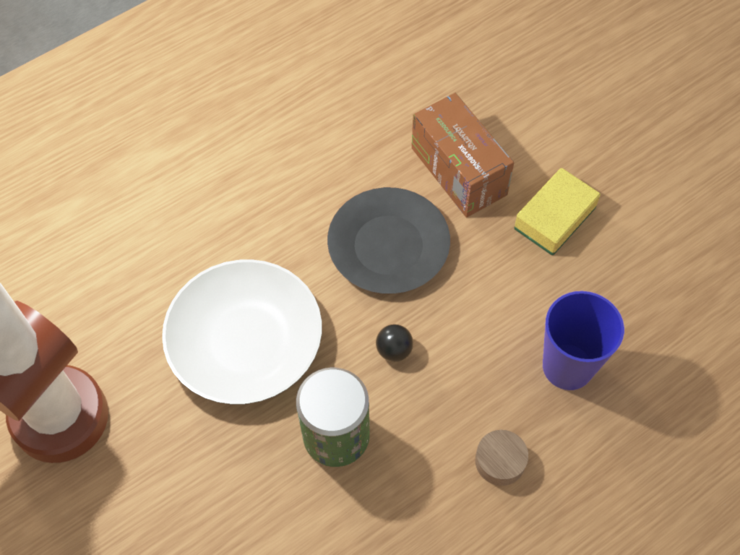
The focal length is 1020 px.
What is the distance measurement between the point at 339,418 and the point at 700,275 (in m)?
0.491

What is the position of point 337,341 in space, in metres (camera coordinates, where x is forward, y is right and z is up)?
(1.183, -0.038, -0.074)

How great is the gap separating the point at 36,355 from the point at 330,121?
1.732ft

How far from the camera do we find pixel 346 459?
1.090m

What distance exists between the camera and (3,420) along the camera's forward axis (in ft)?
3.743

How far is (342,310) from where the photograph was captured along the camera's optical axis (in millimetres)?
1202

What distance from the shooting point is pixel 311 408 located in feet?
3.371

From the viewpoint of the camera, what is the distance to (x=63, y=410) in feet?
3.500

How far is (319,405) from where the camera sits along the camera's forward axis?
1.029m

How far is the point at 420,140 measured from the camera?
1.269 metres

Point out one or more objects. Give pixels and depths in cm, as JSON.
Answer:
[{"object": "box", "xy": [461, 155], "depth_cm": 121.6}, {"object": "sponge", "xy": [556, 211], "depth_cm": 122.5}]

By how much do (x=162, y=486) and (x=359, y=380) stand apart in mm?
253

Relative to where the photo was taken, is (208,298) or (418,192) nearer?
(208,298)

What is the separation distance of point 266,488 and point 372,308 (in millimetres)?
245

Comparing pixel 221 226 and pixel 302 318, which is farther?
pixel 221 226

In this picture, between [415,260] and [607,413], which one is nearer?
[607,413]

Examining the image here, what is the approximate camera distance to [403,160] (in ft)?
4.272

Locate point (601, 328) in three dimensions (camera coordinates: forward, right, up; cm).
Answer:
(111.6, 25.4, -5.6)
